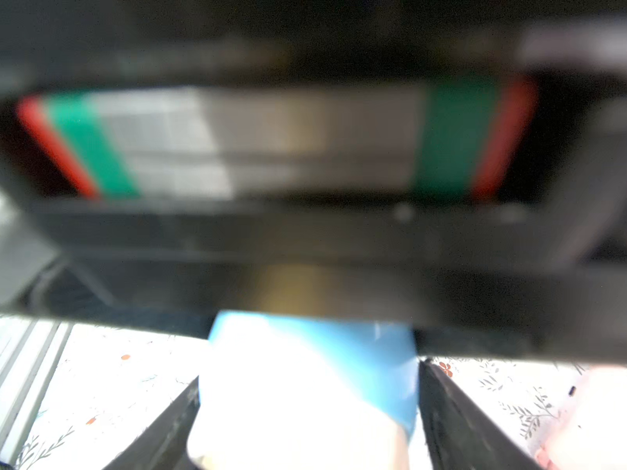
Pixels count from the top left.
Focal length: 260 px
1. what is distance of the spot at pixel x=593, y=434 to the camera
147 millimetres or so.
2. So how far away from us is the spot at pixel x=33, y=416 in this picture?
Roughly 258 millimetres.
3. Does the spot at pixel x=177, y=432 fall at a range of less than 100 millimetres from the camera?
Yep.
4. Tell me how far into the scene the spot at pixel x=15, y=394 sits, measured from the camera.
It's 277 millimetres away.
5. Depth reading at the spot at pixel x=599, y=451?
It's 146 millimetres away.
